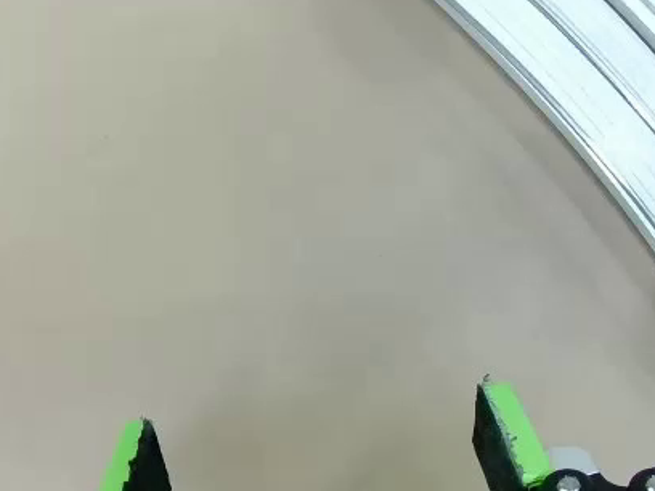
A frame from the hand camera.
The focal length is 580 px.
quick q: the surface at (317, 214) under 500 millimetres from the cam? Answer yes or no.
Yes.

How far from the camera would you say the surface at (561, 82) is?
243 millimetres.

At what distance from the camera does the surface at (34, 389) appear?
260 millimetres.

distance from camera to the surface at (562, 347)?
238 millimetres.

